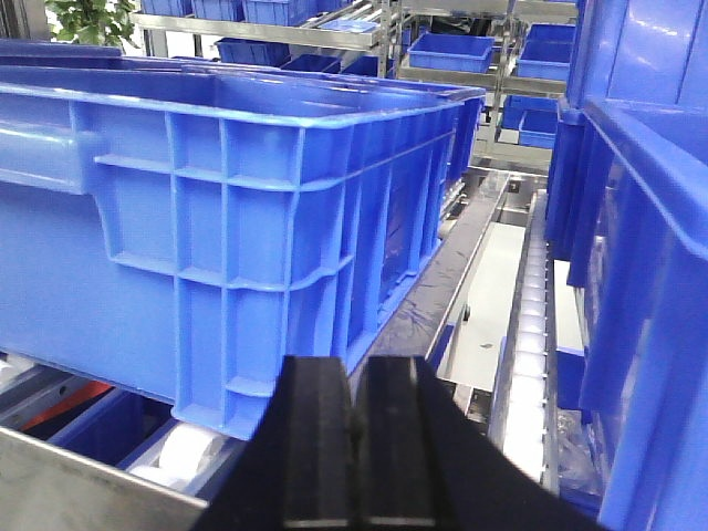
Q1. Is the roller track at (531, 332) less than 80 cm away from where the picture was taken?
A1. yep

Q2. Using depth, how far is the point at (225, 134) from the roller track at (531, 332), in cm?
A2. ~32.6 cm

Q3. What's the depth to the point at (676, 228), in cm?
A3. ~17.0 cm

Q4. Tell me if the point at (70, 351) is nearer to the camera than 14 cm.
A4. nope

